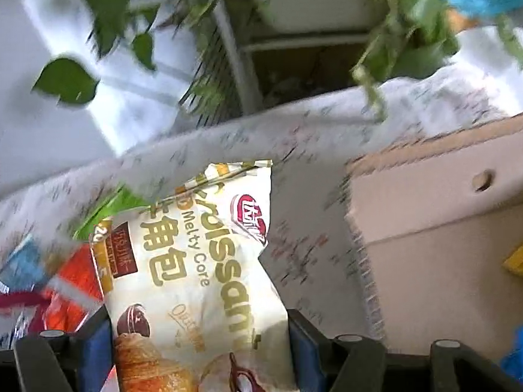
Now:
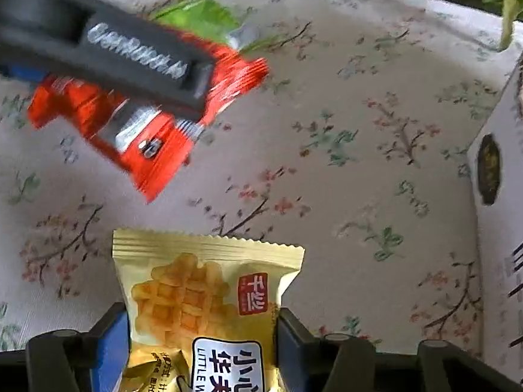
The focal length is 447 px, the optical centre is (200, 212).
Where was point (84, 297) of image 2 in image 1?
out of view
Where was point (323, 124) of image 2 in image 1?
hidden
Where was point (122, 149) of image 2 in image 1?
hidden
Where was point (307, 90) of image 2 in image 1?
hidden
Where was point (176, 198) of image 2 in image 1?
hidden
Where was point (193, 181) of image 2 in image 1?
hidden
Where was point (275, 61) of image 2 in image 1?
hidden
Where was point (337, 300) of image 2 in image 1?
out of view
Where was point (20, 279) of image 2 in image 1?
out of view
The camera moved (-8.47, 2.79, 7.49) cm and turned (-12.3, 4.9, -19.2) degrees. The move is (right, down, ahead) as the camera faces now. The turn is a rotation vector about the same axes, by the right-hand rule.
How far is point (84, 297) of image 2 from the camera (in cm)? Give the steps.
Match in image 1: out of view, so can't triangulate
Depth ≈ 20.7 cm
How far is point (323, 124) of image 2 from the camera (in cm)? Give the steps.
Match in image 1: hidden, so can't triangulate
Depth ≈ 25.6 cm
